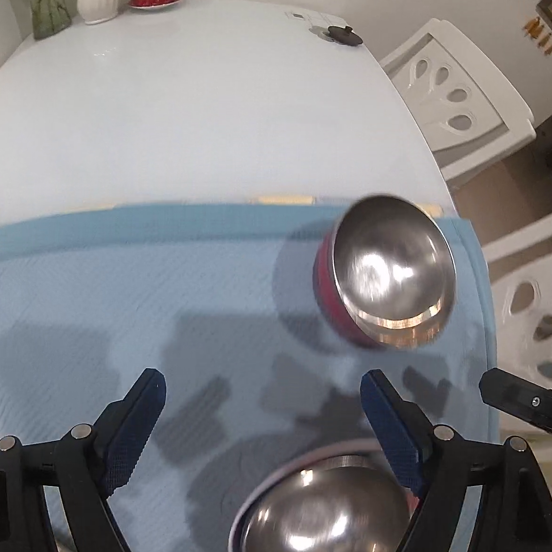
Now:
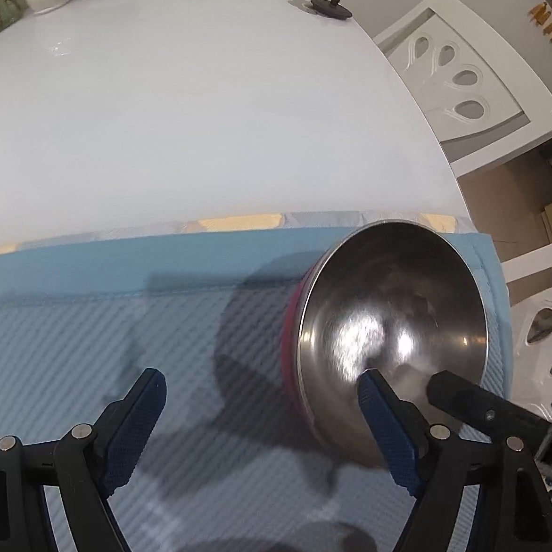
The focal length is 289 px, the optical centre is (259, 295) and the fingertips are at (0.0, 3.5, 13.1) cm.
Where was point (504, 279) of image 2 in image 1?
[483, 255]
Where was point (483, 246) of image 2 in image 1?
[464, 228]
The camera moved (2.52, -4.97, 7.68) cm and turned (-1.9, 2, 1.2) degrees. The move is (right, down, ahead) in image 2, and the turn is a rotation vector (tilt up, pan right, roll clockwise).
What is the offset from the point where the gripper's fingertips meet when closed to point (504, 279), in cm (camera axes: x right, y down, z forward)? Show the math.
Same point in image 1: (483, 255)
Lens distortion: too large to triangulate
Depth ≈ 21.0 cm
Right of the camera ≈ 24.3 cm
Down from the camera ≈ -1.6 cm
From the fingertips = (right, down, depth) - fingertips = (24.3, -1.6, 21.0) - (0.0, 3.5, 13.1) = (24.3, -5.1, 7.9) cm
Between the fingers? no
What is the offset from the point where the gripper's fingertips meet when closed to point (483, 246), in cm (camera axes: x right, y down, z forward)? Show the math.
Same point in image 1: (464, 228)
Lens distortion: significant, but it mostly cancels in the depth
Without the rotation = (464, 228) rotated by (1.9, -2, -1.2) degrees = (449, 215)
Shift in x = 449 - 483 = -34 px
Pixels from centre = 449 - 259 = 190 px
Depth = (focal length × move right - pixels from centre × move ahead) / shift = (289 × 2.52 - 190 × 7.68) / (-34) = (728.28 - 1459.2) / (-34) = -730.92 / (-34) = 21.5 cm
Right of the camera ≈ 21.7 cm
Down from the camera ≈ -4.8 cm
From the fingertips = (right, down, depth) - fingertips = (21.7, -4.8, 21.5) - (0.0, 3.5, 13.1) = (21.7, -8.3, 8.4) cm
Between the fingers? no
